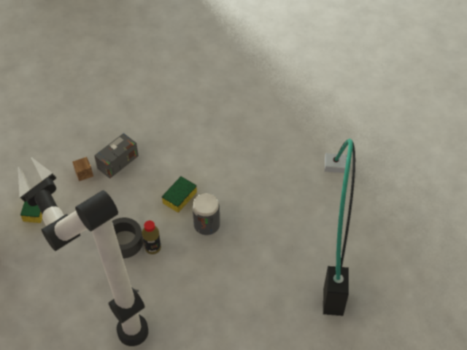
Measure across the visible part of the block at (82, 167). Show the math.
Actual span ≈ 6.2 cm
Endpoints: (79, 159), (86, 178)
Span in pixels = √((86 − 79)² + (178 − 159)²) = 20 px
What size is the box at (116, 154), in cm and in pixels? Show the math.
Actual span ≈ 13.9 cm
Endpoints: (98, 169), (134, 141)
Span in pixels = √((134 − 98)² + (169 − 141)²) = 46 px
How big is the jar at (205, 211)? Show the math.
Actual span ≈ 12.3 cm
Endpoints: (205, 193), (207, 234)
Span in pixels = √((207 − 205)² + (234 − 193)²) = 41 px
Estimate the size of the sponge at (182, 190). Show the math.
Actual span ≈ 10.2 cm
Endpoints: (168, 206), (190, 181)
Span in pixels = √((190 − 168)² + (206 − 181)²) = 33 px
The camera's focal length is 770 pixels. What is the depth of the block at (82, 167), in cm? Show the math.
Depth = focal length × actual span ÷ span in pixels = 770 × 6.2 ÷ 20 = 238.7 cm
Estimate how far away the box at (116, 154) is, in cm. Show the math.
Depth = focal length × actual span ÷ span in pixels = 770 × 13.9 ÷ 46 = 232.7 cm
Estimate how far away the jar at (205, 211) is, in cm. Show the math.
Depth = focal length × actual span ÷ span in pixels = 770 × 12.3 ÷ 41 = 231.0 cm
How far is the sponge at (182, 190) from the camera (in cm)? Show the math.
Depth = focal length × actual span ÷ span in pixels = 770 × 10.2 ÷ 33 = 238.0 cm
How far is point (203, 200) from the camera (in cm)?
218.3
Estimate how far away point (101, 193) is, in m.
1.64
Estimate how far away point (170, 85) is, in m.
2.61
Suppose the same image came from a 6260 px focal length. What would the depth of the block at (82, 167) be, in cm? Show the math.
Depth = focal length × actual span ÷ span in pixels = 6260 × 6.2 ÷ 20 = 1940.6 cm
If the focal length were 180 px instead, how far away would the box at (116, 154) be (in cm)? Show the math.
Depth = focal length × actual span ÷ span in pixels = 180 × 13.9 ÷ 46 = 54.4 cm
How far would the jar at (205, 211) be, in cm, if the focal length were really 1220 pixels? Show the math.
Depth = focal length × actual span ÷ span in pixels = 1220 × 12.3 ÷ 41 = 366.0 cm
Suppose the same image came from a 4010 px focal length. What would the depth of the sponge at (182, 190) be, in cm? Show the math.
Depth = focal length × actual span ÷ span in pixels = 4010 × 10.2 ÷ 33 = 1239.5 cm
